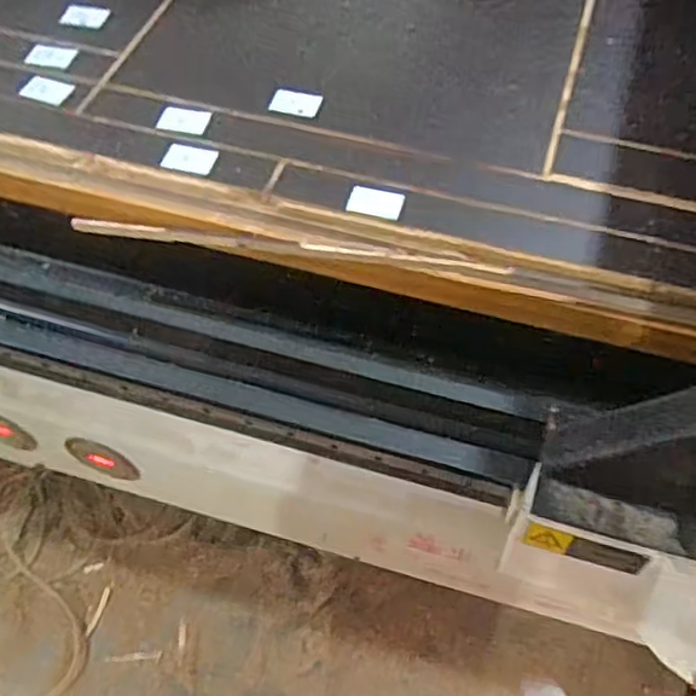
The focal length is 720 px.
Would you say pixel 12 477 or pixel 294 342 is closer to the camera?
pixel 294 342

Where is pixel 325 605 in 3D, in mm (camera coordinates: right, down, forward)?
(-42, 487, 1310)

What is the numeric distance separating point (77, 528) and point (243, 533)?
372 millimetres

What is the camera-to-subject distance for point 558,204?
0.831 m

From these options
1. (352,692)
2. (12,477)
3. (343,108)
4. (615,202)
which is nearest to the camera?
(615,202)

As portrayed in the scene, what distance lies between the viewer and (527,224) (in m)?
0.817

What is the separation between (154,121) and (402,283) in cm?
38.3

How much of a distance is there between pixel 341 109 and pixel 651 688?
3.404 feet

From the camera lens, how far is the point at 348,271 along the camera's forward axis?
82.2cm

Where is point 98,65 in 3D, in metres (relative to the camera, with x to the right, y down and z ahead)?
(-0.335, -0.377, 1.018)

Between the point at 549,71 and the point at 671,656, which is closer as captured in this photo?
the point at 671,656

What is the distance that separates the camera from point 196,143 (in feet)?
2.944

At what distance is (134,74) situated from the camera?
1006mm

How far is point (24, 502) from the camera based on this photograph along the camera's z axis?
1.473m

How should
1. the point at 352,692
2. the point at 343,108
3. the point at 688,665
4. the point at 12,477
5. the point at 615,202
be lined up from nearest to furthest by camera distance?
the point at 688,665 < the point at 615,202 < the point at 343,108 < the point at 352,692 < the point at 12,477

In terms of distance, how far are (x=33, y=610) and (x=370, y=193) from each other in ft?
3.480

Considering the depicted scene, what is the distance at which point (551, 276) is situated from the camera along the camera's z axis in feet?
2.541

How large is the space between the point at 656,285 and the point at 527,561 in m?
0.333

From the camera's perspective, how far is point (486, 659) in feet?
3.971

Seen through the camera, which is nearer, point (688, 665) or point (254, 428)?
point (688, 665)

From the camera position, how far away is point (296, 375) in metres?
0.960

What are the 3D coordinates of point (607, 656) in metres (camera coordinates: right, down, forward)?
(0.446, 0.530, 1.172)

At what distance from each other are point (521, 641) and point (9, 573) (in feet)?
3.254
